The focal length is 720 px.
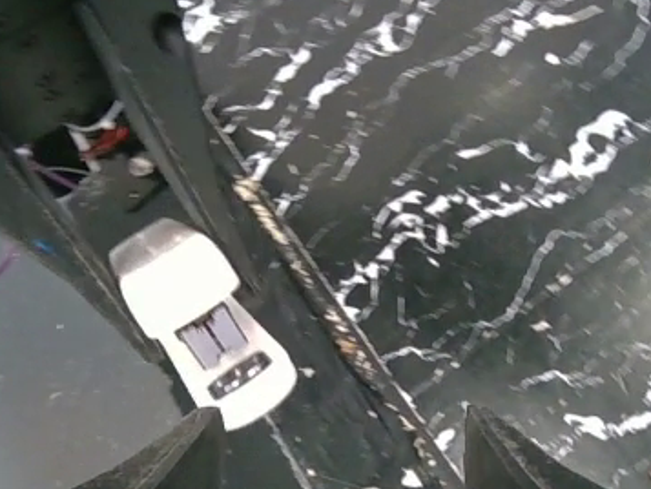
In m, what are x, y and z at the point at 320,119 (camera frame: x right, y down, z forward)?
(-0.003, -0.085, 0.505)

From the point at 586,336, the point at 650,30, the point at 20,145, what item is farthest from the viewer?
the point at 650,30

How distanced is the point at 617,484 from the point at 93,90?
319 millimetres

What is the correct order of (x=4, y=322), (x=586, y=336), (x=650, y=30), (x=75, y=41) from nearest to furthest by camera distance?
(x=75, y=41) < (x=586, y=336) < (x=650, y=30) < (x=4, y=322)

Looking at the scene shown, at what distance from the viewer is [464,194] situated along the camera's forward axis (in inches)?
17.55

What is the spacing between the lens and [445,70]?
18.64 inches

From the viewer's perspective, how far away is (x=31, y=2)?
0.176 m

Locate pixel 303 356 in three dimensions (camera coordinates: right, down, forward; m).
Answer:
(-0.014, 0.074, 0.468)

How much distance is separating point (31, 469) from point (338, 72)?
1.237 ft

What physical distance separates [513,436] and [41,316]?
0.524 m

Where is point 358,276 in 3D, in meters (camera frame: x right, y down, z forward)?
(0.021, 0.021, 0.462)

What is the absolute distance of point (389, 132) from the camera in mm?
480

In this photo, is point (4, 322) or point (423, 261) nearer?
point (423, 261)

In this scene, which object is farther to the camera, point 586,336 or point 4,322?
point 4,322

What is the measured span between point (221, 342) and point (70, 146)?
1.501ft

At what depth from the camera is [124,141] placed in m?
0.571

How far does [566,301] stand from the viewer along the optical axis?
15.84 inches

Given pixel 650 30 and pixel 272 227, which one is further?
pixel 272 227

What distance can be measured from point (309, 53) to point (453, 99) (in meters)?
0.117

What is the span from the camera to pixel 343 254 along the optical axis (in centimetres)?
47.1

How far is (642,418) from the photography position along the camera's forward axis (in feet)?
1.209

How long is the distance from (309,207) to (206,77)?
0.472 ft

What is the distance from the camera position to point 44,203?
17.7 cm
